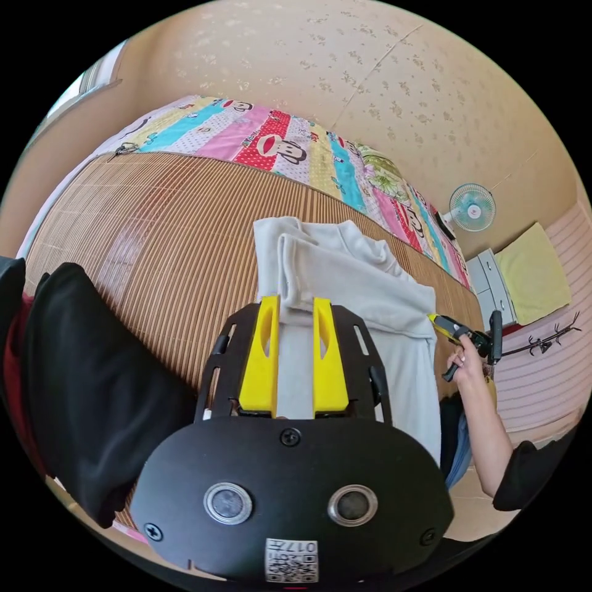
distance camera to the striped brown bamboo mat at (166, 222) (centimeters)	22.7
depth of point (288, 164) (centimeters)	40.3
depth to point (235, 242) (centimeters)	26.5
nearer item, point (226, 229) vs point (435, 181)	point (226, 229)
